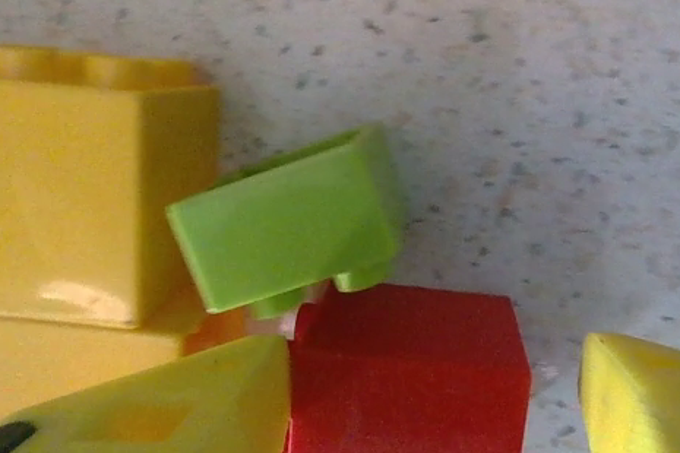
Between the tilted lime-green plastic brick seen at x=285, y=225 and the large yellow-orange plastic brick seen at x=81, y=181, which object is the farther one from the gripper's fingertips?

the large yellow-orange plastic brick

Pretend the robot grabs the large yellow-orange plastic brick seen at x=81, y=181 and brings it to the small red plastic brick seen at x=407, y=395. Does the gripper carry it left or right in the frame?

right

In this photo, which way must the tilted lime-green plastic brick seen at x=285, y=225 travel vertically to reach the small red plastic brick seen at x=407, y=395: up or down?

down

